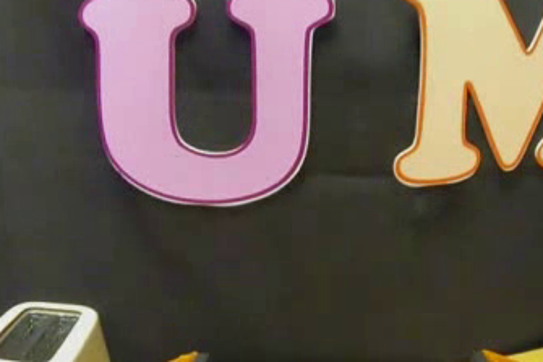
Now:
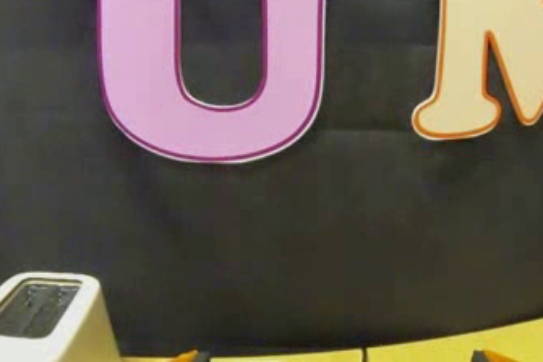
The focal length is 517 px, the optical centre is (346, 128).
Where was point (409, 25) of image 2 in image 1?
[392, 75]
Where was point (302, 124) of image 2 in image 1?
[289, 170]
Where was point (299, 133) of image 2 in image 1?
[286, 179]
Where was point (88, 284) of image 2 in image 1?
[86, 315]
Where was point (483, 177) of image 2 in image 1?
[465, 219]
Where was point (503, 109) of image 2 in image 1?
[482, 156]
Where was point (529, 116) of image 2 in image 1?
[508, 161]
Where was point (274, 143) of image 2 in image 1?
[263, 188]
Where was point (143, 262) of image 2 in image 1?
[139, 295]
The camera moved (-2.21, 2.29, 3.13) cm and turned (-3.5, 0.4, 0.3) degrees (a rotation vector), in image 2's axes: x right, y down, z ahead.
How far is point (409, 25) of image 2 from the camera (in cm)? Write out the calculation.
In image 1: (392, 75)
Lens distortion: too large to triangulate
Estimated depth ≈ 56.7 cm
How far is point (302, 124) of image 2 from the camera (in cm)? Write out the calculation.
In image 1: (289, 170)
Lens distortion: too large to triangulate
Estimated depth ≈ 57.0 cm
